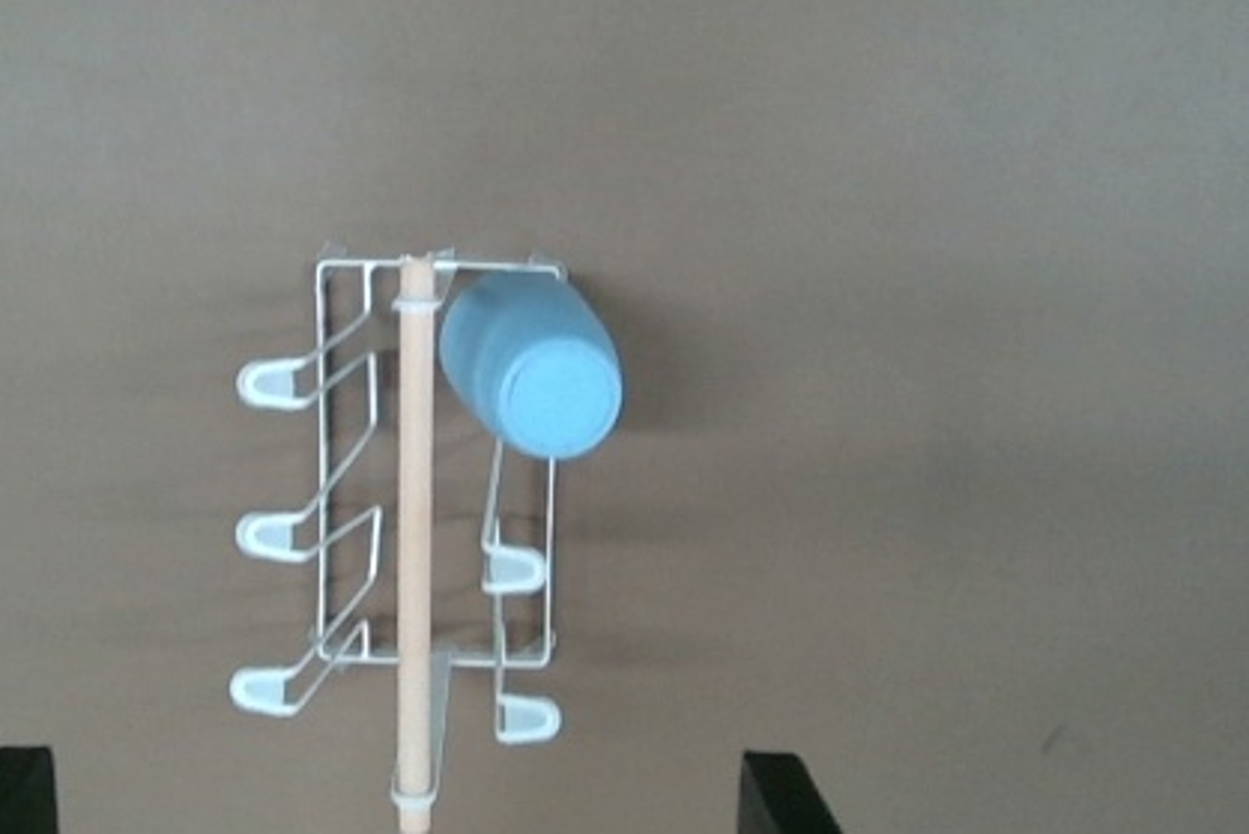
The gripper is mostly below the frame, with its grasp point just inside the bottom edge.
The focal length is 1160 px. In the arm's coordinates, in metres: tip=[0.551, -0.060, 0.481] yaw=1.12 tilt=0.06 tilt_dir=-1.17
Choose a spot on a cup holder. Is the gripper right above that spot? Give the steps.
Cup holder: at (410, 554)
Spot straight below the gripper: (479, 418)
Error right in the picture: about -0.029 m
Error up in the picture: about -0.051 m
Picture right, in the arm's axes = (cos(yaw), sin(yaw)) = (cos(1.12), sin(1.12)) = (0.436, 0.900)
Picture up, in the arm's axes = (-sin(yaw), cos(yaw)) = (-0.900, 0.436)
Move = error right * picture right + error up * picture up = -0.029 * (0.436, 0.900) + (-0.051) * (-0.900, 0.436) = (0.033, -0.048) m
New position = tip + move = (0.551, -0.060) + (0.033, -0.048) = (0.584, -0.108) m
Distance to move = sqrt(0.033^2 + (-0.048)^2) = 0.058 m
Lined up (within 0.02 m)? 0.058 >= 0.02, so no
